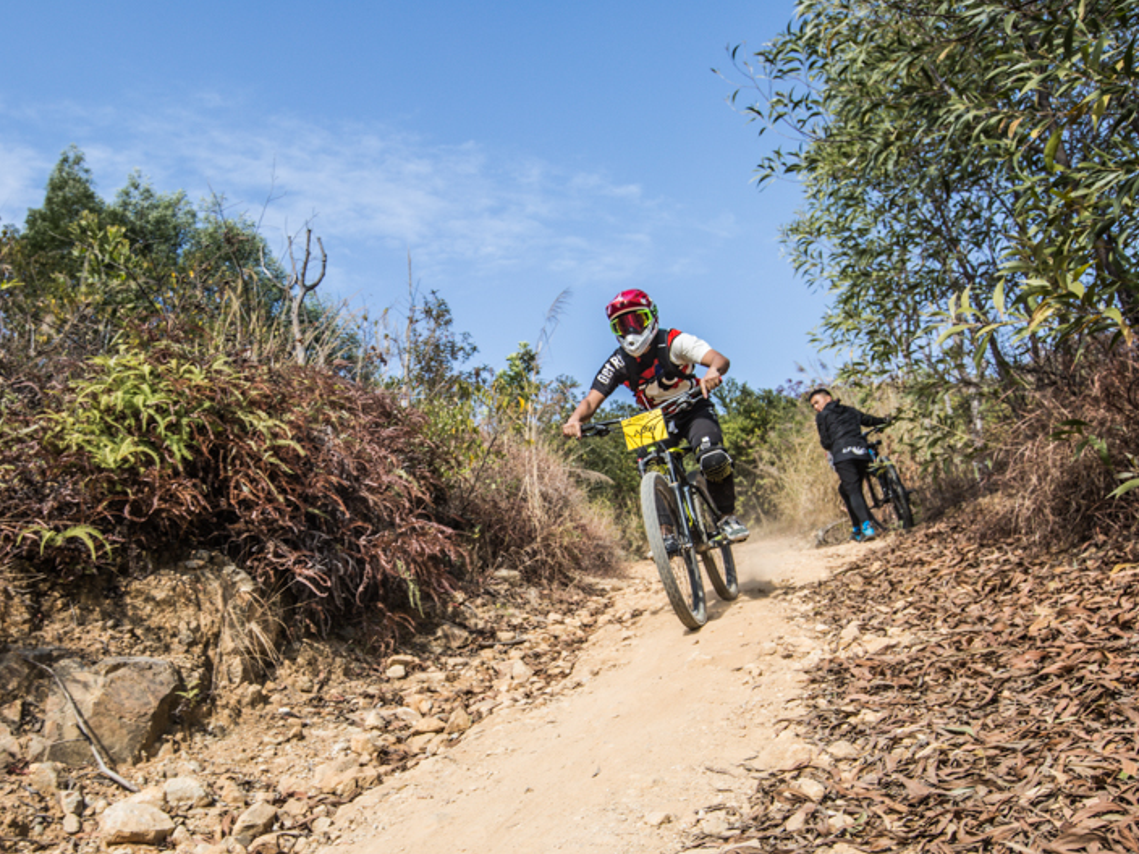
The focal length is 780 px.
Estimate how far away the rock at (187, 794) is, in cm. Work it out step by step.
Opposite edges: (165, 797), (210, 797)
True span ~ 18.4 cm
Apparent span = 210 - 165 = 45 px
Depth = focal length * true span / apparent span = 780 * 18.4 / 45 = 318.9 cm
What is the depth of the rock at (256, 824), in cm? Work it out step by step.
Opposite edges: (235, 838), (274, 806)
True span ~ 20.3 cm
Apparent span = sqrt((274 - 235)**2 + (838 - 806)**2) = 50 px
Depth = focal length * true span / apparent span = 780 * 20.3 / 50 = 316.7 cm
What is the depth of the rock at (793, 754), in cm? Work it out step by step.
Opposite edges: (748, 765), (827, 756)
True span ~ 30.3 cm
Apparent span = sqrt((827 - 748)**2 + (765 - 756)**2) = 80 px
Depth = focal length * true span / apparent span = 780 * 30.3 / 80 = 295.4 cm
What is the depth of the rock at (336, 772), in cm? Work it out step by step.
Opposite edges: (313, 774), (358, 774)
True span ~ 20.4 cm
Apparent span = 358 - 313 = 45 px
Depth = focal length * true span / apparent span = 780 * 20.4 / 45 = 353.6 cm
